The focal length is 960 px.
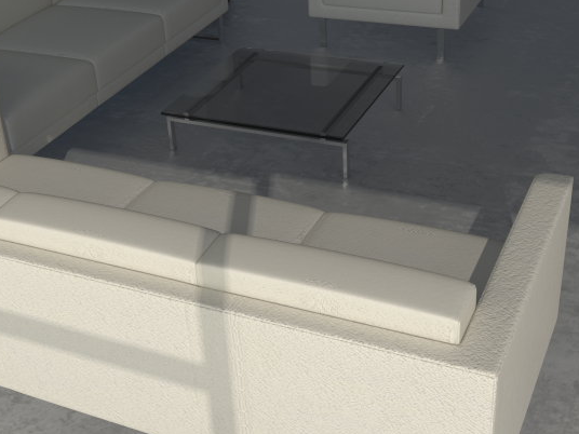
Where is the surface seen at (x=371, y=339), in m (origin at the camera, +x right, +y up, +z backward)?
(0.16, -0.24, -1.89)

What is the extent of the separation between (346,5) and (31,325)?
281cm

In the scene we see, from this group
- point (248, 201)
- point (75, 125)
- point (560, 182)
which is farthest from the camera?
point (75, 125)

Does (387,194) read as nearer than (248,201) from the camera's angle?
No

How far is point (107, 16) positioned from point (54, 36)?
295mm

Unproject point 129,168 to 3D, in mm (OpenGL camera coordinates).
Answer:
(-643, 193, -3802)

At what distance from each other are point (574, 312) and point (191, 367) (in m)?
1.31

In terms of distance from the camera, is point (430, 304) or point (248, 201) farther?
point (248, 201)

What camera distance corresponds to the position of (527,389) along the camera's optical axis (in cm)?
226

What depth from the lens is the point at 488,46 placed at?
469 centimetres

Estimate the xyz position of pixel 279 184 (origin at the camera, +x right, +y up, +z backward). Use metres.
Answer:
(-0.04, 0.13, -3.64)

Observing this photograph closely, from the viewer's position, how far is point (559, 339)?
280 centimetres

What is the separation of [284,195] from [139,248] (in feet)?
4.93

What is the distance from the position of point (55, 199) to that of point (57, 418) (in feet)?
2.18

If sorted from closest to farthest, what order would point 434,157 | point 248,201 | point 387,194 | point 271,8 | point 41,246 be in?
point 41,246, point 248,201, point 387,194, point 434,157, point 271,8

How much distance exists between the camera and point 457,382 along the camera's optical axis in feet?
6.00

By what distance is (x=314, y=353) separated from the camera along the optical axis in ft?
6.37

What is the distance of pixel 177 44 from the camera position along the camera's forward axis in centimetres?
448

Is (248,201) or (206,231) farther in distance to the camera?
(248,201)

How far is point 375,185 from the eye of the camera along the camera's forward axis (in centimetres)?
360

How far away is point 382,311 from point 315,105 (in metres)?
1.98

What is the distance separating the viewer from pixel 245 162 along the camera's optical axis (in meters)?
3.80

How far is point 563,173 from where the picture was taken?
3608 millimetres
